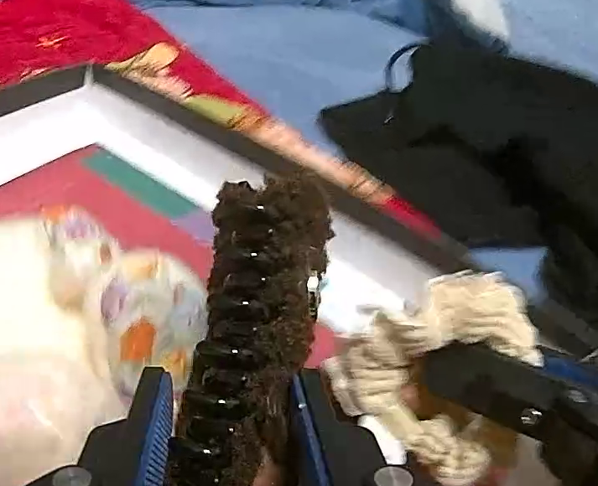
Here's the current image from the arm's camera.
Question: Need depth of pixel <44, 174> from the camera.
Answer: approx. 23.9 centimeters

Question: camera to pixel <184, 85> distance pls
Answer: approx. 35.8 centimeters

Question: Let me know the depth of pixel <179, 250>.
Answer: approx. 21.9 centimeters

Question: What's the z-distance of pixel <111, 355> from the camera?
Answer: approx. 13.3 centimeters

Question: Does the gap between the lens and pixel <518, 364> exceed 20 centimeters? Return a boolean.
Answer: false

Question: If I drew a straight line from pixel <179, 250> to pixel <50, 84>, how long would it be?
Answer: approx. 14.1 centimeters

